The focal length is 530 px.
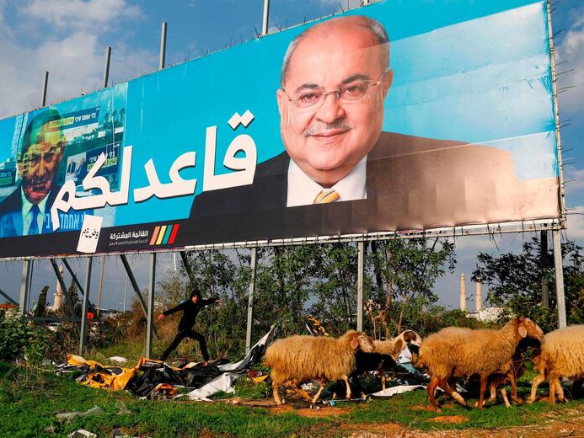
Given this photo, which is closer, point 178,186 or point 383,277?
point 383,277

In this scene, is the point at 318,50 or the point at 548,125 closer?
the point at 548,125

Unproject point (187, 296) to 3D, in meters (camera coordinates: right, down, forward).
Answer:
(-2.98, 2.20, 15.05)

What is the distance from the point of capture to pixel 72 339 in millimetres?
17591

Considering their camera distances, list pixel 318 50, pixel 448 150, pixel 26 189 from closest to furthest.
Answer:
pixel 448 150 → pixel 318 50 → pixel 26 189

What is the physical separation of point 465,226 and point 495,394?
3.18 metres

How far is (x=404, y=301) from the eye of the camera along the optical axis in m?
10.7

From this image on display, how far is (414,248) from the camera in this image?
1062cm

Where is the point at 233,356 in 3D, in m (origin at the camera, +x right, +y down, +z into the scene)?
(-1.44, 3.40, 13.06)

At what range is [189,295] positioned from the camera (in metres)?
14.9

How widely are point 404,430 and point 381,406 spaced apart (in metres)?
1.64

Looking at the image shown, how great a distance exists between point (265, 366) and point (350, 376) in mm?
2175

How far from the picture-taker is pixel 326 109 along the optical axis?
471 inches

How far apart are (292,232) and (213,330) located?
3653 mm

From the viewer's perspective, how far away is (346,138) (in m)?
11.7

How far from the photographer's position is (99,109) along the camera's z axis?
56.8 ft

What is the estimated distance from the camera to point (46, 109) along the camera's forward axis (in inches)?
759

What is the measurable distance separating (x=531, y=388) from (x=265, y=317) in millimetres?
6071

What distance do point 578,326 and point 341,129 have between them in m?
6.19

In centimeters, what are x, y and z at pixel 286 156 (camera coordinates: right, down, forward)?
(-14, -148, 1250)

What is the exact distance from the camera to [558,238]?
28.8 ft

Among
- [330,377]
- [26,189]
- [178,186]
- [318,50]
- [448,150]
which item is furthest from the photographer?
[26,189]
